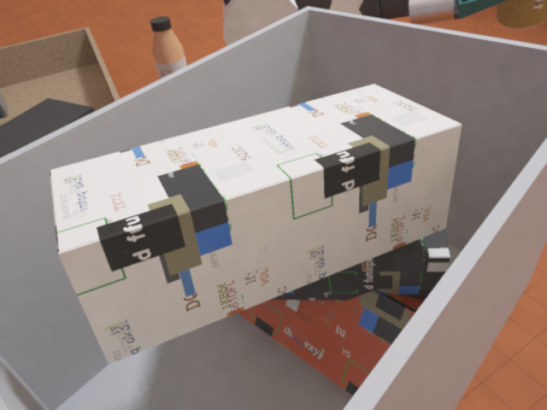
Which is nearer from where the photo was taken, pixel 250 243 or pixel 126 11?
pixel 250 243

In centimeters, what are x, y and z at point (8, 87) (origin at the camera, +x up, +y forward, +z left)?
(23.7, 91.9, 53.4)

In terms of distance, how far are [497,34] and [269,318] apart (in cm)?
78.1

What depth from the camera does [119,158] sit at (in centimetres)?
24.5

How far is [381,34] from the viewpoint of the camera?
397 mm

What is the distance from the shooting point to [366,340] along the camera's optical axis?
13.26 inches

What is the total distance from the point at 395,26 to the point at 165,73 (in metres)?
0.436

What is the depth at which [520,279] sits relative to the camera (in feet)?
1.169

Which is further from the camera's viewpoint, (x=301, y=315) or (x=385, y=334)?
(x=301, y=315)

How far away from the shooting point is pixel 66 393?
15.18 inches

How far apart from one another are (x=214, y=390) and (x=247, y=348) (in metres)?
0.047

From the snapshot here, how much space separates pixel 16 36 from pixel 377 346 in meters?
1.247

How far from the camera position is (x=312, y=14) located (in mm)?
434

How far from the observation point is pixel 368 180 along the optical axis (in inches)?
9.24

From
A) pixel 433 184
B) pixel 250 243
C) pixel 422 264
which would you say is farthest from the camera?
pixel 422 264

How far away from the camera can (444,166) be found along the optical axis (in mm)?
255

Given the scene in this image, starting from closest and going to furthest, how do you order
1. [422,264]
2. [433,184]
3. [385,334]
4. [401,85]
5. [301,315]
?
[433,184] → [422,264] → [385,334] → [301,315] → [401,85]

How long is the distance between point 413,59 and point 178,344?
0.329 m

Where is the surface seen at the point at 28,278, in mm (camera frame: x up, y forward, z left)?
(-52, 319, 171)

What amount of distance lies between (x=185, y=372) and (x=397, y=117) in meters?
0.282

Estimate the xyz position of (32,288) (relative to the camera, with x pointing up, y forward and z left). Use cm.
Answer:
(-5.9, 32.4, 17.1)

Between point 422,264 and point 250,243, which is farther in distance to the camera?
point 422,264

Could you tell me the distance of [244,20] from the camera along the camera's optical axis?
52.0 centimetres
